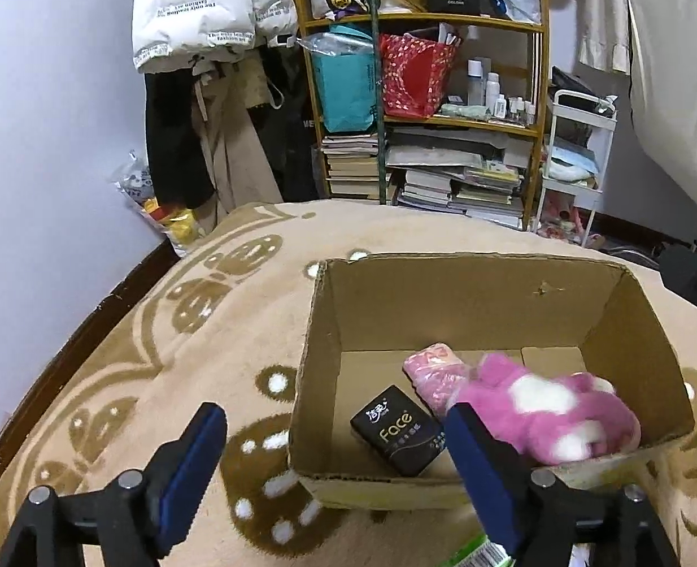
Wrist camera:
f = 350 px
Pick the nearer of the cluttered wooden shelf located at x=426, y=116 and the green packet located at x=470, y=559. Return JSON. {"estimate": "green packet"}
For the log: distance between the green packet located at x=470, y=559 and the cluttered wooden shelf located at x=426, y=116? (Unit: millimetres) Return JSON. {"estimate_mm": 1019}
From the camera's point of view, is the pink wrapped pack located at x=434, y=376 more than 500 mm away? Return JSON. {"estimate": false}
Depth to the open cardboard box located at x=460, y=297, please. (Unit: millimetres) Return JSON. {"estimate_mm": 251}
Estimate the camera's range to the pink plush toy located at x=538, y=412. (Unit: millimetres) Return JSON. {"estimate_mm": 172}
